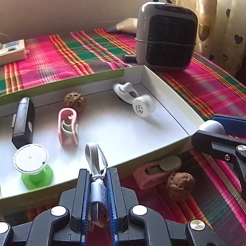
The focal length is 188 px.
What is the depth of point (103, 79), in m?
0.266
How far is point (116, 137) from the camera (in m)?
0.221
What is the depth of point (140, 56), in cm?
31.8
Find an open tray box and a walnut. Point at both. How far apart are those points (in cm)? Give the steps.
Open tray box: at (170, 99), depth ≈ 24.3 cm
Walnut: at (74, 101), depth ≈ 23.0 cm
Difference in the image plane ≈ 12.8 cm
Depth difference = 24.3 - 23.0 = 1.3 cm
Straight-line distance = √(difference in the image plane² + depth difference²) = √(12.8² + 1.3²) = 12.9 cm
